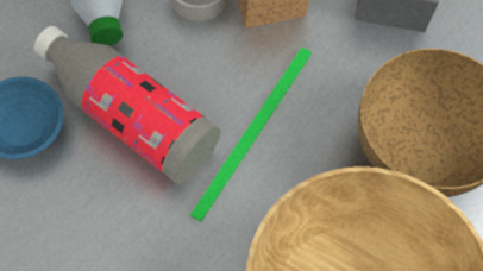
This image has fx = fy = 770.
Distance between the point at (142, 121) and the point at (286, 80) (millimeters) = 153 millimeters
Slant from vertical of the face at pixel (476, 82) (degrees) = 12 degrees
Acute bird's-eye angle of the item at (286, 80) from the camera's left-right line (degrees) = 59 degrees
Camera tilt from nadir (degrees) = 26 degrees
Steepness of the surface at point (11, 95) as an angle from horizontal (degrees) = 44 degrees
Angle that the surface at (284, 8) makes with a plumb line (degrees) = 0 degrees
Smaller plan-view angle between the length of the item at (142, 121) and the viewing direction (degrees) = 56 degrees
